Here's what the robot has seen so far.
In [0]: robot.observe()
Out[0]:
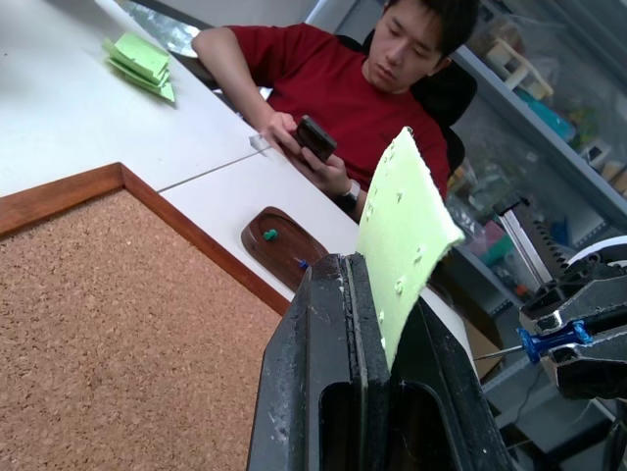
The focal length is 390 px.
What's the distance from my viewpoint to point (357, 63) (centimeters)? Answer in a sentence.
The picture puts point (357, 63) at a depth of 91.6 centimetres.
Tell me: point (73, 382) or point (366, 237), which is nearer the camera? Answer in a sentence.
Between point (73, 382) and point (366, 237), the one that comes first in depth is point (366, 237).
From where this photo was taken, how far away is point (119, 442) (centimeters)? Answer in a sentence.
Seen from the camera, point (119, 442) lies at a depth of 15.1 centimetres.
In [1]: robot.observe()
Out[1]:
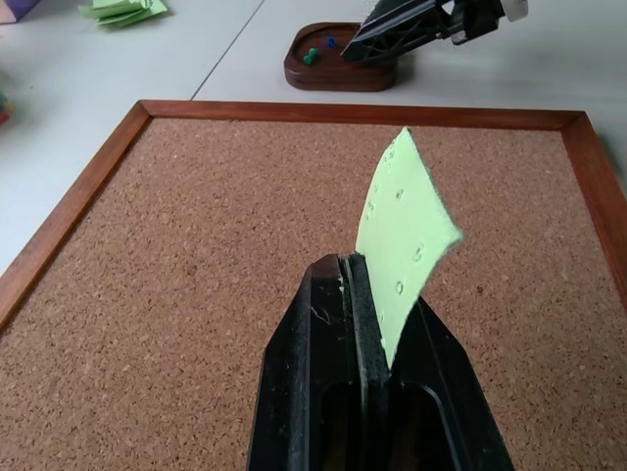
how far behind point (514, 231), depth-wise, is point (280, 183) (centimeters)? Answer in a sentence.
The extra depth of point (280, 183) over point (514, 231) is 3.4 centimetres.
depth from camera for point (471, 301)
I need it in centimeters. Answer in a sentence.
Along the camera's viewing axis, point (471, 301) is 16.2 centimetres out.
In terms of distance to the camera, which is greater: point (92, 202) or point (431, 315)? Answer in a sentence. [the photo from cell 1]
Of point (92, 202) and point (431, 315), the more remote from the camera is point (92, 202).
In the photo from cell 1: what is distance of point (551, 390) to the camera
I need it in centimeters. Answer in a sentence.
Point (551, 390) is at a depth of 13.8 centimetres.
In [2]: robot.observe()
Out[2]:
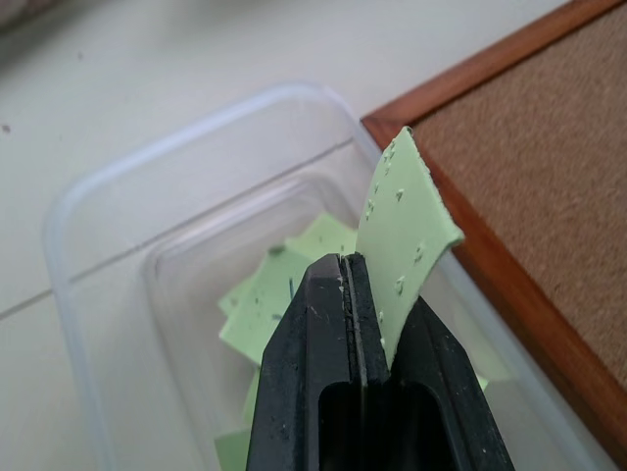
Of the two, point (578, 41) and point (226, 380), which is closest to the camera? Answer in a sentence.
From the camera's viewpoint, the closer of point (578, 41) and point (226, 380) is point (226, 380).
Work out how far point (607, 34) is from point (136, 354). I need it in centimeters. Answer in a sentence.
In the real scene, point (607, 34) and point (136, 354) are separated by 33.7 centimetres, point to point.
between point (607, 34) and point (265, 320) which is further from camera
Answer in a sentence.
Of the two, point (607, 34) and point (265, 320), the farther is point (607, 34).
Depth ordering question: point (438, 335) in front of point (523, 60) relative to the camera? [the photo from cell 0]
yes
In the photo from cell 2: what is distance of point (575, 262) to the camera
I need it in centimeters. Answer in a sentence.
From the lens, point (575, 262) is about 19.2 centimetres away.
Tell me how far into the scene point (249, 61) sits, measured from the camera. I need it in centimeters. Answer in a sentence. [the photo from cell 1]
The depth of point (249, 61) is 34.2 centimetres.
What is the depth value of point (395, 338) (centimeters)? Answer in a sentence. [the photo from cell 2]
The z-distance from the camera to point (395, 338) is 6.2 centimetres.
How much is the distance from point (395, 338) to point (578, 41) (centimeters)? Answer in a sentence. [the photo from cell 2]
distance from point (395, 338) to point (578, 41) is roughly 28.2 centimetres
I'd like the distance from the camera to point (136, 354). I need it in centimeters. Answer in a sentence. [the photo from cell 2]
Looking through the camera, point (136, 354) is about 18.2 centimetres away.
